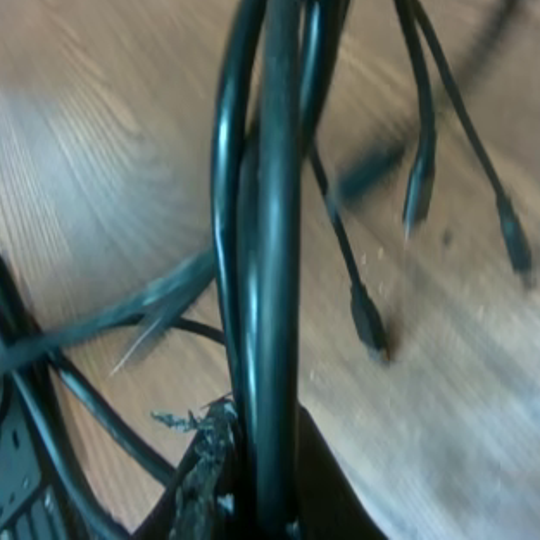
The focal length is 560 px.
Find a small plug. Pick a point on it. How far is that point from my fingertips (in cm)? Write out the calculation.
Where the fingertips would meet: at (273, 432), depth ≈ 9.5 cm
Small plug: at (366, 314), depth ≈ 31.4 cm
Forward = object depth - fingertip depth = 31.4 - 9.5 = 21.9 cm
Right of the fingertips ≈ 5.2 cm
Down from the fingertips ≈ 1.4 cm
Distance = √(forward² + right² + down²) = √(21.9² + 5.2² + 1.4²) = 22.6 cm
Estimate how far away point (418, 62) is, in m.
0.341
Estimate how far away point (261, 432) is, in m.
0.070
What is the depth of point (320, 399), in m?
0.316
